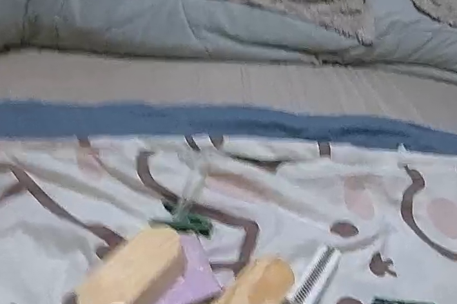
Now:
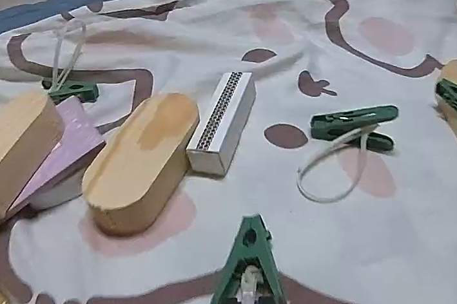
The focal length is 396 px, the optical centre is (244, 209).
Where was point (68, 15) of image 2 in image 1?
[192, 141]
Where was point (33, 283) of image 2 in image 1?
out of view
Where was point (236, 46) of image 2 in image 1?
[328, 213]
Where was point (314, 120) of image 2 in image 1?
[374, 301]
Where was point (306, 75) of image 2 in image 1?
[377, 255]
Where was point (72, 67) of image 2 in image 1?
[194, 200]
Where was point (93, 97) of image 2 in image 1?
[208, 233]
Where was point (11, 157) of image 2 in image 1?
[149, 288]
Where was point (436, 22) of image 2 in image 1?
out of view
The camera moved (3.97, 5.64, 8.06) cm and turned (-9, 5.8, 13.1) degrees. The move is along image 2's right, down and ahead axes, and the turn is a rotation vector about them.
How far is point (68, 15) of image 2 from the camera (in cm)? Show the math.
In image 1: (192, 141)
Lens distortion: too large to triangulate
Estimated depth ≈ 28.0 cm
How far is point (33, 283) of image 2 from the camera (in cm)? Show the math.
In image 1: out of view, so can't triangulate
Estimated depth ≈ 17.2 cm
